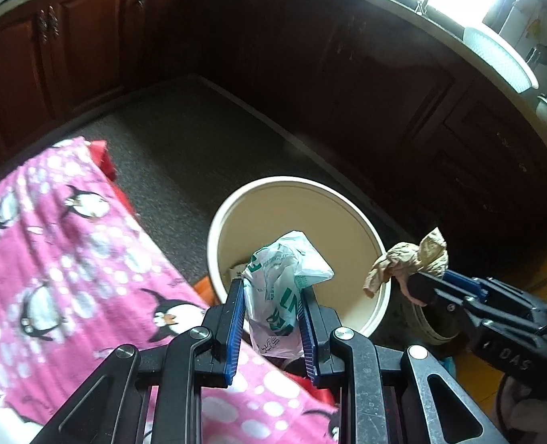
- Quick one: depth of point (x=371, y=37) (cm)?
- About 61.3cm
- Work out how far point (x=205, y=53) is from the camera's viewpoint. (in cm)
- About 112.3cm
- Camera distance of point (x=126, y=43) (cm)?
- About 76.8cm
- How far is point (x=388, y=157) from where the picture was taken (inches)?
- About 33.6in
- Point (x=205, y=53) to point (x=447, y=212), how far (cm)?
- About 143.2cm
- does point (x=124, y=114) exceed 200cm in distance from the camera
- No
